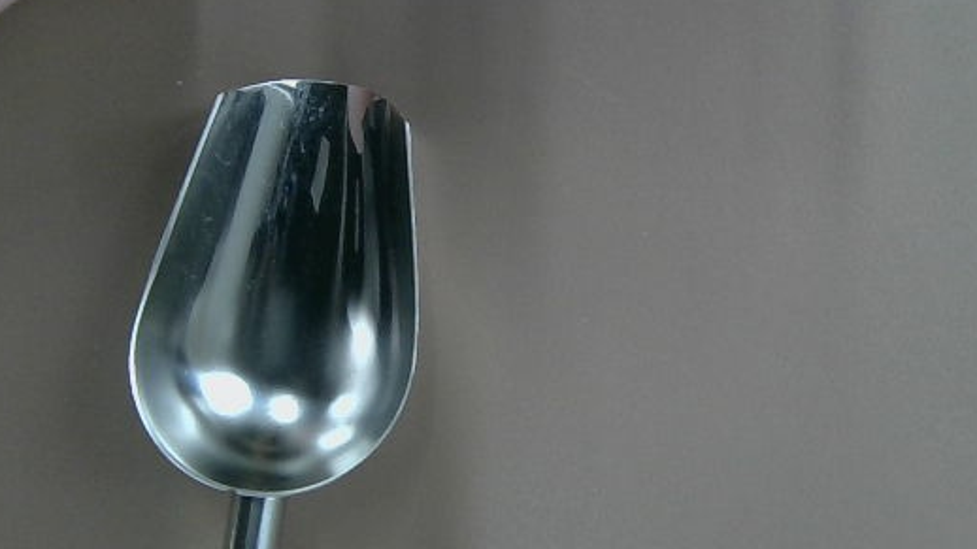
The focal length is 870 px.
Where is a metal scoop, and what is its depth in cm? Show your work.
Location: (276, 319)
Endpoints: (138, 405), (400, 405)
Size in pixels = 400 - 138 = 262 px
Actual size ≈ 8.8 cm
Depth = focal length × actual size / size in pixels = 870 × 8.8 / 262 = 29.2 cm
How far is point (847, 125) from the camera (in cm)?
32.2
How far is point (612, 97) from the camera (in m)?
0.323
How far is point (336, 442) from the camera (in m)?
0.298
